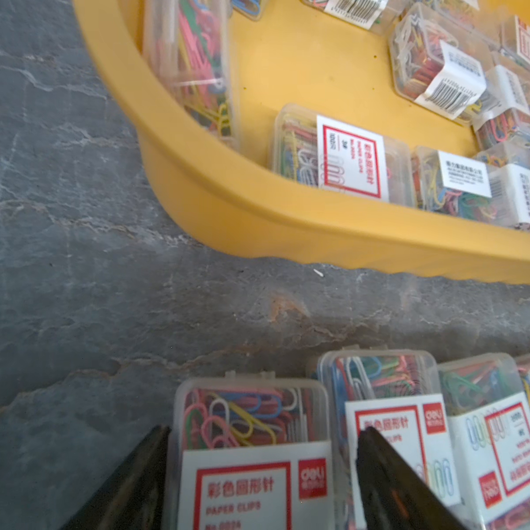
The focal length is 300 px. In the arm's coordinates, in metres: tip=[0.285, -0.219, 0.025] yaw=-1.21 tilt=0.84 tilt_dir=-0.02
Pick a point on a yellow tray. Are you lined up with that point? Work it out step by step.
Yellow tray: at (311, 61)
Where the gripper would land if lowered vertically: (244, 423)
Gap right in the image ≈ 0.035 m
Gap up in the image ≈ 0.179 m
Image right, in the arm's axes = (cos(yaw), sin(yaw)) = (cos(-1.21), sin(-1.21)) = (0.353, -0.936)
Image up, in the arm's axes = (-sin(yaw), cos(yaw)) = (0.936, 0.353)
Move = gap right × image right + gap up × image up = 0.035 × (0.353, -0.936) + 0.179 × (0.936, 0.353) = (0.180, 0.030) m
New position = tip + move = (0.285, -0.219) + (0.180, 0.030) = (0.465, -0.189) m
Distance to move = √(0.180² + 0.030²) = 0.182 m
Lined up (within 0.02 m)? 0.182 ≥ 0.02, so no
